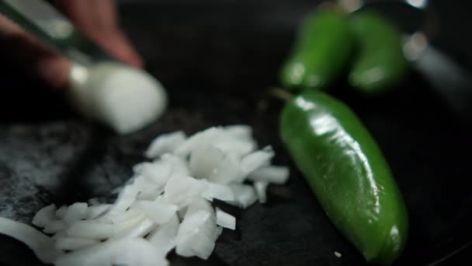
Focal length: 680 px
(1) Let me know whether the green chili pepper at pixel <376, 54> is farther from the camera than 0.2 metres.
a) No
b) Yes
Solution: b)
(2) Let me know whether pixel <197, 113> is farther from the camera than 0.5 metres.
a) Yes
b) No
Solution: b)
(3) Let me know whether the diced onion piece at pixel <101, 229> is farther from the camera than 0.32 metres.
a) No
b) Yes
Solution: a)
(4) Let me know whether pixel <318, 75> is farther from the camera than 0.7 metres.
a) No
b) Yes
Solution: a)
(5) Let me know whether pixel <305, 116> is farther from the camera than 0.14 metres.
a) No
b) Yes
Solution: b)
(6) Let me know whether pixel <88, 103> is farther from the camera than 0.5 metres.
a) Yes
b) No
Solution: b)
